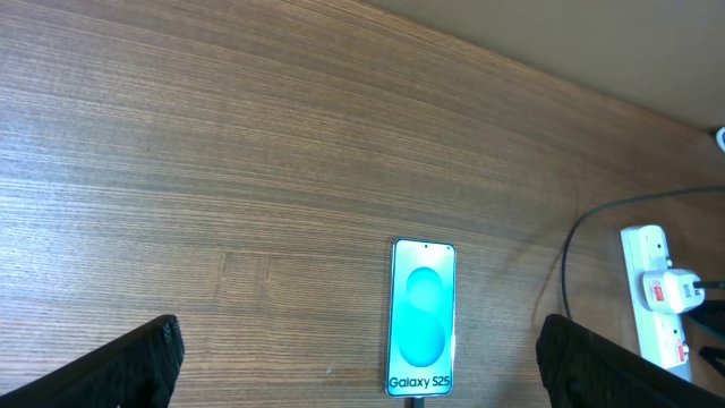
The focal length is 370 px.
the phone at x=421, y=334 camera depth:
35.5 cm
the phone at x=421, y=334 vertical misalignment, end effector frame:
19.7 cm down
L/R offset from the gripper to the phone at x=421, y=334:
5.7 cm right
